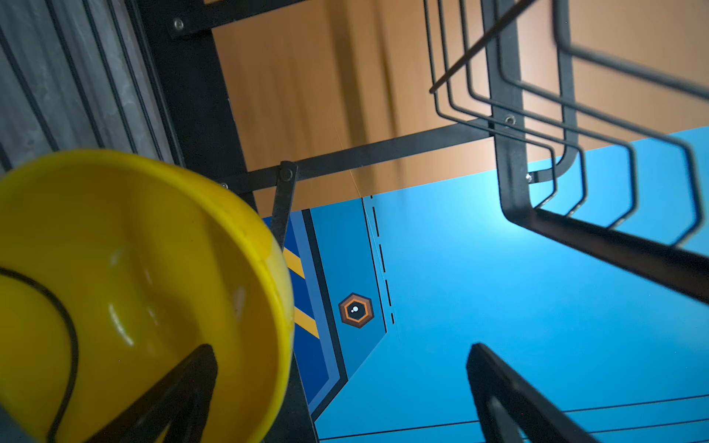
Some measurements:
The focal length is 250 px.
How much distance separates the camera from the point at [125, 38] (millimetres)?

Looks like 157mm.

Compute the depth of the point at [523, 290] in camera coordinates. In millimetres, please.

It's roughly 304mm from the lens.

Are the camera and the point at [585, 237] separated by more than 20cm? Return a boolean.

False

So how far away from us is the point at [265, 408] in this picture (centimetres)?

The depth is 8.3cm.

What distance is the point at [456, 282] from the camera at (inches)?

I'd say 12.1in.

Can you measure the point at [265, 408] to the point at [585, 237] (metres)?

0.142m

